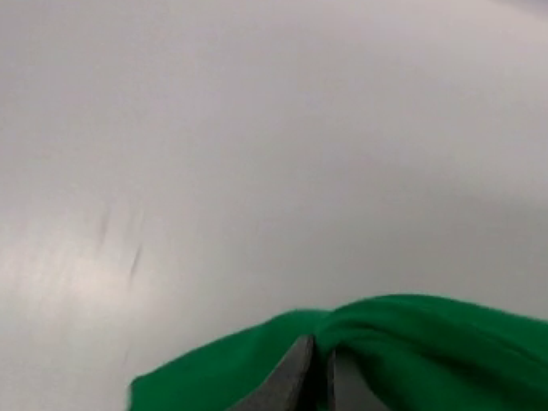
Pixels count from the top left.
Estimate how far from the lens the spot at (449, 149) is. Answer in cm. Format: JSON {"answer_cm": 46.7}
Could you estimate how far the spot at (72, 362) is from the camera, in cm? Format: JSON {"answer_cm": 39.1}
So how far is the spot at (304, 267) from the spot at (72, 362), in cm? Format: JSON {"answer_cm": 15.8}
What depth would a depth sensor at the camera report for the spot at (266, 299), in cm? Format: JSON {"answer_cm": 41.9}
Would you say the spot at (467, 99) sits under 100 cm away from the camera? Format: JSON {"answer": true}
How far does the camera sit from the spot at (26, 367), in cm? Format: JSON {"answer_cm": 38.6}
